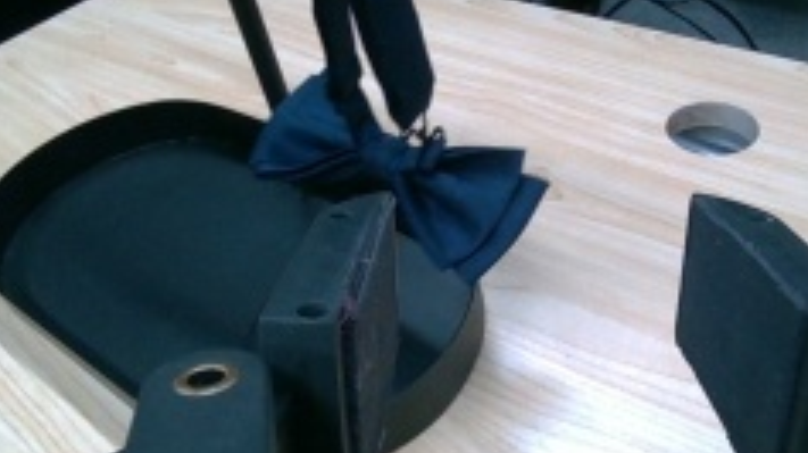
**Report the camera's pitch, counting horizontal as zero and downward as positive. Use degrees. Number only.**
42

